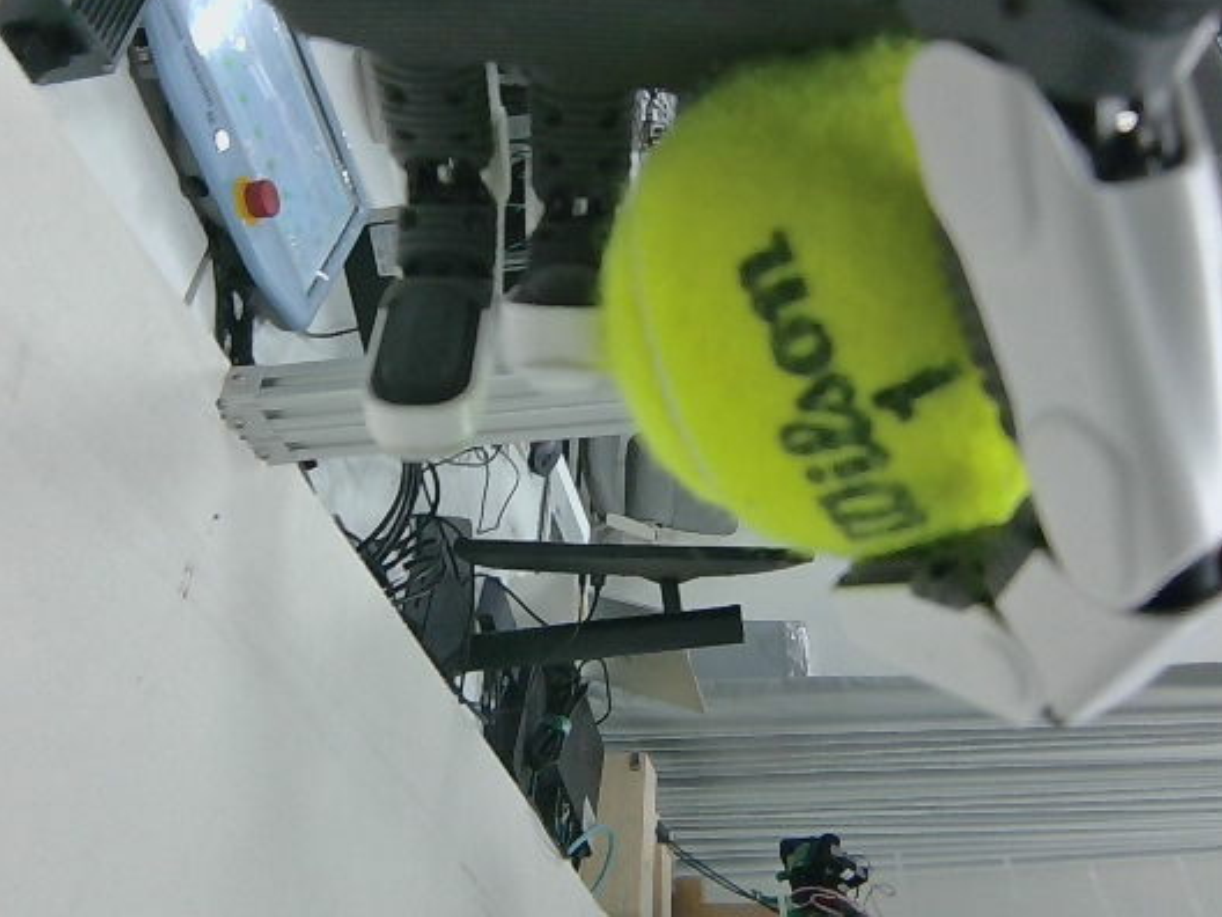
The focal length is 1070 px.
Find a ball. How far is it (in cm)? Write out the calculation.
Pixel: (785, 348)
Endpoints: (726, 80), (851, 557)
Apparent size = sqrt((851 - 726)^2 + (557 - 80)^2) = 493 px
Real size: about 5.0 cm
Distance = focal length * real size / apparent size = 1070 * 5.0 / 493 = 10.9 cm
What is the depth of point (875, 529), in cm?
10.7
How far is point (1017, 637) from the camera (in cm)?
9.8
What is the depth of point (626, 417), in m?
0.623
